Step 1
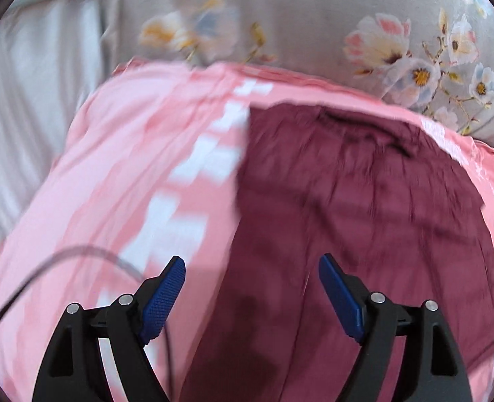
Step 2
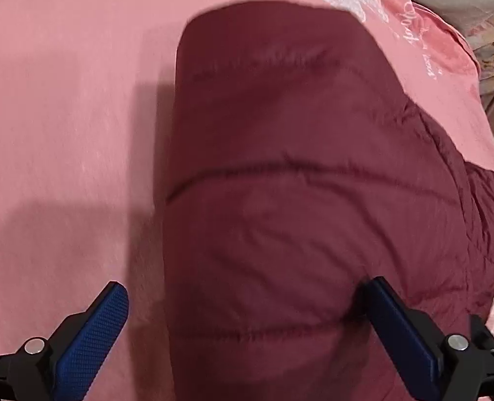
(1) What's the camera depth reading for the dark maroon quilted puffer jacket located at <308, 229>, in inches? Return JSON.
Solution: {"value_in": 4.1}
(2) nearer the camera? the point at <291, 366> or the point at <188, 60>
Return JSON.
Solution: {"value": "point at <291, 366>"}
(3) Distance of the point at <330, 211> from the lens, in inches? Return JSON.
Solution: {"value_in": 4.2}
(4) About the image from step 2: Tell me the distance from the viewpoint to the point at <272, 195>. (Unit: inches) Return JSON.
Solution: {"value_in": 4.2}
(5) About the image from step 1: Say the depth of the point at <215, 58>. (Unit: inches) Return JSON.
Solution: {"value_in": 19.3}
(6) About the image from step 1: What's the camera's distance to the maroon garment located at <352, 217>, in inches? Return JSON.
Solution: {"value_in": 9.0}
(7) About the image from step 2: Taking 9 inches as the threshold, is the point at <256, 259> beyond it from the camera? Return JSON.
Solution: {"value": false}
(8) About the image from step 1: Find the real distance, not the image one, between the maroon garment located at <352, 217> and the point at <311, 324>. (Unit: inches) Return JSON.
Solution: {"value_in": 5.5}
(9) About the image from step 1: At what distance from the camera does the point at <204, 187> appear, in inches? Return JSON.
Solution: {"value_in": 11.2}
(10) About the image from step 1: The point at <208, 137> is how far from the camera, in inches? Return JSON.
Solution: {"value_in": 14.4}
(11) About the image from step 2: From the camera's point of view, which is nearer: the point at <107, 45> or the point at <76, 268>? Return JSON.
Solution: {"value": "point at <76, 268>"}
